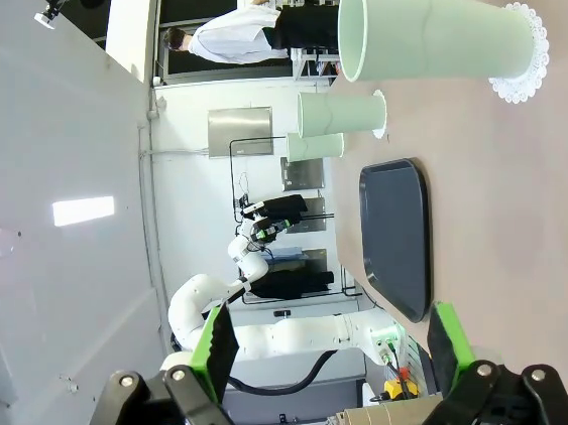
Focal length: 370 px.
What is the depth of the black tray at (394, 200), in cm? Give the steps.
Real size ≈ 26.6 cm
Edges: (392, 161), (401, 312)
Apparent size = √((401 - 392)² + (312 - 161)²) = 151 px
Distance from the camera = focal length × real size / apparent size = 370 × 26.6 / 151 = 65.2 cm
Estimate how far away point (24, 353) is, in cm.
154.2
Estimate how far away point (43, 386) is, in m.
1.64
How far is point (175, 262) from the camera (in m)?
4.25
